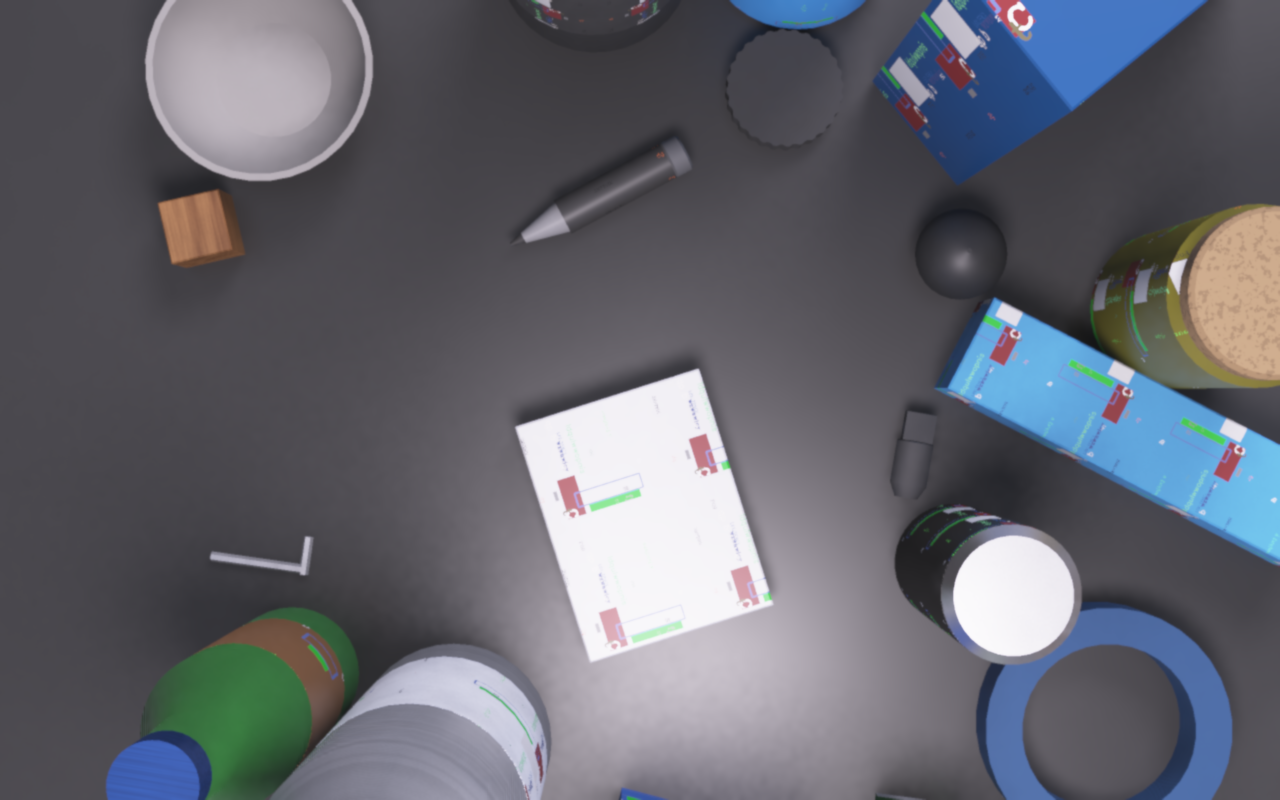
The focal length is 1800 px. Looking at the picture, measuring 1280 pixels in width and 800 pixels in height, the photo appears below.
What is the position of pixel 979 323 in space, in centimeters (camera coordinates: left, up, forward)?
(-14.6, 3.3, 77.4)

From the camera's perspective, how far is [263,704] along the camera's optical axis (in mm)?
653

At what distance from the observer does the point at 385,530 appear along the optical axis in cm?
80.8

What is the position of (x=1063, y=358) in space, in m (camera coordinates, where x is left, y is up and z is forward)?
(-0.181, 0.018, 0.769)

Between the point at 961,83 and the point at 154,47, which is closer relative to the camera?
the point at 961,83

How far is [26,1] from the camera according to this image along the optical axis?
807 millimetres

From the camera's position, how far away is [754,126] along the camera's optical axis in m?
0.794

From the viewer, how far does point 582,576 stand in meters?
0.786

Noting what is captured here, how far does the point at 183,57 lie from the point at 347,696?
0.289 metres

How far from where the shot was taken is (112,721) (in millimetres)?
809

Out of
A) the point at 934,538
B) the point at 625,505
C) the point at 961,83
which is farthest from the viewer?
the point at 625,505

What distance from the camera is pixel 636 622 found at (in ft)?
2.578

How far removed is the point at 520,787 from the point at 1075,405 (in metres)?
0.295

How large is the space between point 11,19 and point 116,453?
20.1cm

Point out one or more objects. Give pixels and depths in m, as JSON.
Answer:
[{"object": "bowl", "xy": [259, 81], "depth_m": 0.803}, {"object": "plug", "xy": [913, 455], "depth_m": 0.793}]

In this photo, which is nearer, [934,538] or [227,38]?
[934,538]

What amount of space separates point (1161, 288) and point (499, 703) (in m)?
0.305

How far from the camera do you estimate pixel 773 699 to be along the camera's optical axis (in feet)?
2.652
